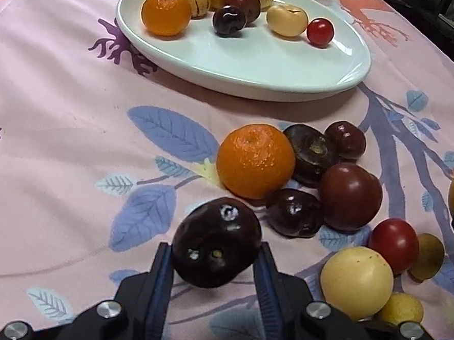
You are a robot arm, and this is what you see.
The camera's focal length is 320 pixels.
<question>If I flick the pale yellow round fruit located at (357, 282) sideways toward whichever left-or-right border of the image is farthest, does it go right or left?</question>
<answer>left</answer>
<question>Would the pale yellow round fruit located at (357, 282) need a longer hook than the red cherry tomato located at (320, 31) to pull it in to the camera?</question>
<answer>no</answer>
<question>If the screen darkens row by row starting at the top, which of the red cherry tomato located at (320, 31) or the dark purple plum located at (216, 246) goes dark first?</question>
<answer>the red cherry tomato</answer>
<question>To slide the pale yellow round fruit located at (357, 282) away from the mandarin located at (254, 162), which way do I push it, left or right, from the camera's view?</question>
<answer>right</answer>
<question>Suppose the red cherry tomato located at (320, 31) gets packed so it sits right over the dark purple plum located at (216, 246). In the photo, does the red cherry tomato located at (320, 31) move right or left?</question>
<answer>left</answer>
<question>Sorting objects by depth in ascending order, with depth measured from the camera, which comes first, the red cherry tomato located at (320, 31) or the dark purple plum located at (216, 246)?</question>
<answer>the dark purple plum</answer>
